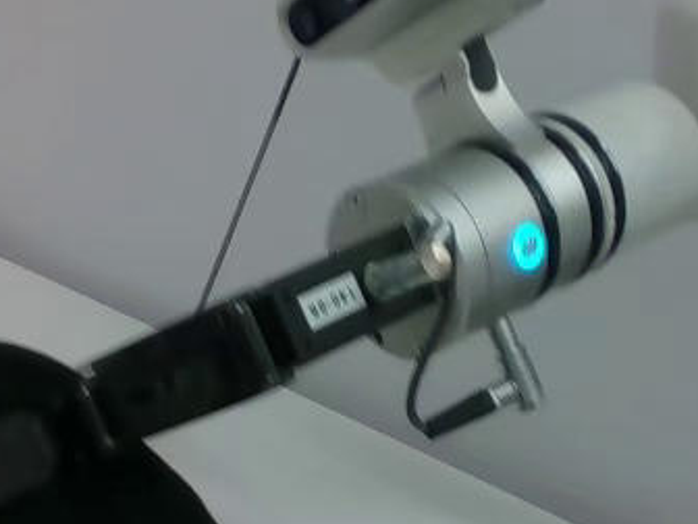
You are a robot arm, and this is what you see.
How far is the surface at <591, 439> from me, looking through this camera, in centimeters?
That's 84.4 cm.
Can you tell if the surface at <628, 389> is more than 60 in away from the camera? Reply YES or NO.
NO.
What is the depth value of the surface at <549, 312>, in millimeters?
836 mm or so.
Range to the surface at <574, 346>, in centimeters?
Looks like 83.8 cm.
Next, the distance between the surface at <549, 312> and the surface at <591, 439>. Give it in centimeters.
9.1 cm
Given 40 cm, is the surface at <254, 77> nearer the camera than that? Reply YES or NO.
NO.
